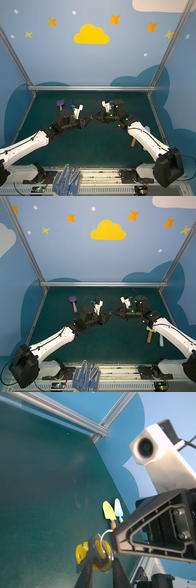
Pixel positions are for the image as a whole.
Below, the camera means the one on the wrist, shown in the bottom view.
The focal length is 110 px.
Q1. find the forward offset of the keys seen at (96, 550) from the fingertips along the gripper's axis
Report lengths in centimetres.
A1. 0.9 centimetres

